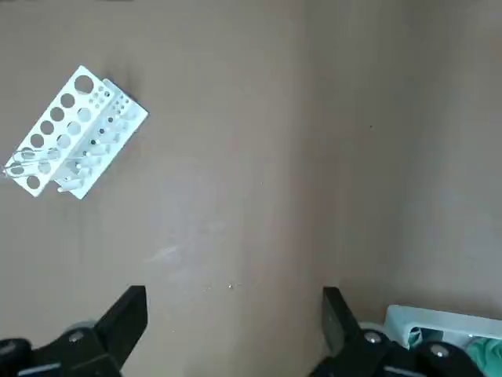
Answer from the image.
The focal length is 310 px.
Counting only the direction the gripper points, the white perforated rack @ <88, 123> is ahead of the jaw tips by 34 cm.
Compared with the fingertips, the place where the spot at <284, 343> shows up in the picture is lower.
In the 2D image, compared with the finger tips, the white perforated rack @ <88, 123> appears higher.
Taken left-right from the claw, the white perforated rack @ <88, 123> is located 26 cm to the left.
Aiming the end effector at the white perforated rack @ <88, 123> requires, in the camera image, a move up.
